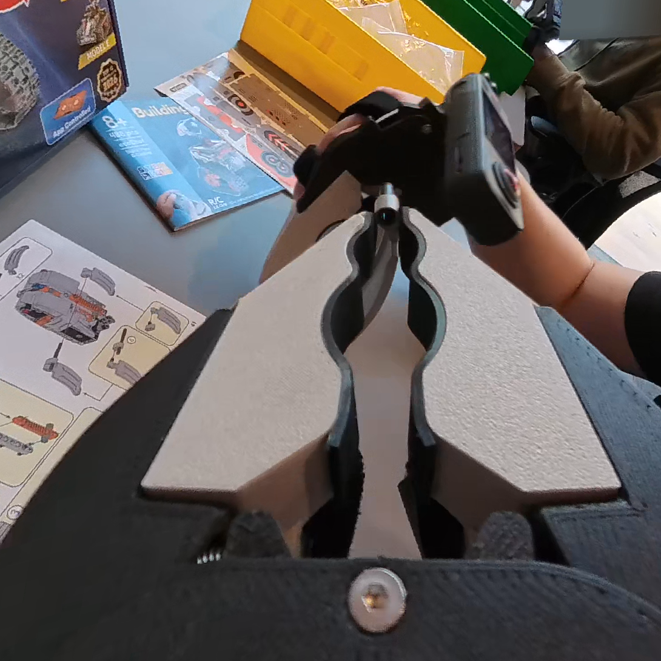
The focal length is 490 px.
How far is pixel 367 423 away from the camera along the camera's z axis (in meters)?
0.387

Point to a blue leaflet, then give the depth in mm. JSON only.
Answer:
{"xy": [181, 162], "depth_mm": 405}

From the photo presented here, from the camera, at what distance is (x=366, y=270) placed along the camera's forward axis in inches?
5.00

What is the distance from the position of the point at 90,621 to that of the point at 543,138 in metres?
1.184

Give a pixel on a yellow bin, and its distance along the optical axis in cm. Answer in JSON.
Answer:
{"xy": [314, 30], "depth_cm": 48.8}

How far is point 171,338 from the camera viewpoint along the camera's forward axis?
34.1 cm

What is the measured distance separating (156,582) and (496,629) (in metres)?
0.036

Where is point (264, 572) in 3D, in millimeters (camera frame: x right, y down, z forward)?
(-6, 25, 58)

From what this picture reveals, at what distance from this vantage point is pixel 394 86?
506 millimetres

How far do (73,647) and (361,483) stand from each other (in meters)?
0.316

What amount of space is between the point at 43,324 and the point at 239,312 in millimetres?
254

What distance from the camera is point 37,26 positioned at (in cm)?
28.2

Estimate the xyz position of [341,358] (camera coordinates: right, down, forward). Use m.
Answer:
(0.003, 0.004, 0.086)

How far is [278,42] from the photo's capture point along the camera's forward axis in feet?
1.687

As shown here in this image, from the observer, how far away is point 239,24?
1.779ft

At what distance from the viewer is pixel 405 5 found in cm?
60.0
